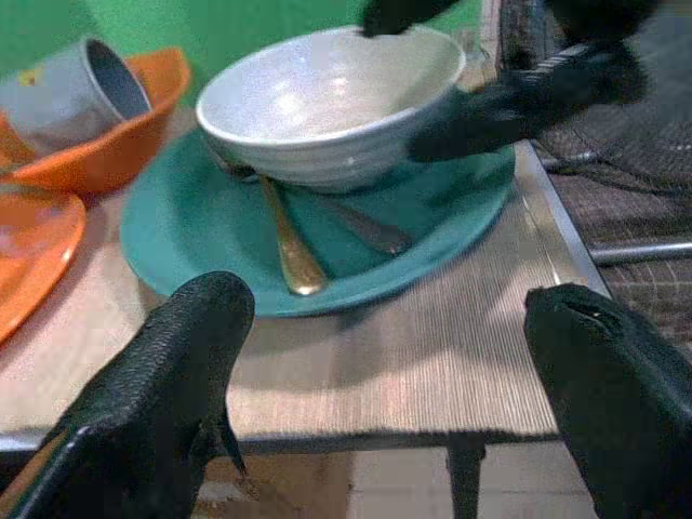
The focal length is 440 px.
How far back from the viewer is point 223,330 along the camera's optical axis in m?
0.084

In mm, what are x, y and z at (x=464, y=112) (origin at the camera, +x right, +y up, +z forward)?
(44, 57, 169)

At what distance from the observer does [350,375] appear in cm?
18.7

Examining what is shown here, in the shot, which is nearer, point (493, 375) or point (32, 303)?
point (493, 375)

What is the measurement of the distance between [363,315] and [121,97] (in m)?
0.284

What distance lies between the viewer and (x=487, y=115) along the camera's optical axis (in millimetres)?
164

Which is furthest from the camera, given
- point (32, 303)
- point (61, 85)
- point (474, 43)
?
point (474, 43)

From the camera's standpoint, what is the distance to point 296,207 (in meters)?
0.259

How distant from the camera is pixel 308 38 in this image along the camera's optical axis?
295 millimetres

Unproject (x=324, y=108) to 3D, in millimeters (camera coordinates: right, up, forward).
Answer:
(-16, 101, 293)

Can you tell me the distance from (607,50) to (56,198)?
0.341 metres

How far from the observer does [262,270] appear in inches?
9.02

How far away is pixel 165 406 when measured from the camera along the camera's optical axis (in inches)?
2.44

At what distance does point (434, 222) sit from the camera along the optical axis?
0.227 m

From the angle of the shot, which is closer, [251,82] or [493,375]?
[493,375]

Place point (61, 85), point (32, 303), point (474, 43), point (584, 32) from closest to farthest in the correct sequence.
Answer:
1. point (584, 32)
2. point (32, 303)
3. point (61, 85)
4. point (474, 43)

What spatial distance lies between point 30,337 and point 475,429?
0.757ft

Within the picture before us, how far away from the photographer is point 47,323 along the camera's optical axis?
0.791 feet

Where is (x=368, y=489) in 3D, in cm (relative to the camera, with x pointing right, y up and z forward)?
(3.3, -41.2, 79.4)

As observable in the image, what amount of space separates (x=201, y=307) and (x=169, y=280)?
145 mm

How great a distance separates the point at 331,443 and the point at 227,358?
10.2 centimetres

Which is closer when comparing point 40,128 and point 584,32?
point 584,32

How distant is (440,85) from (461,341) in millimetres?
138
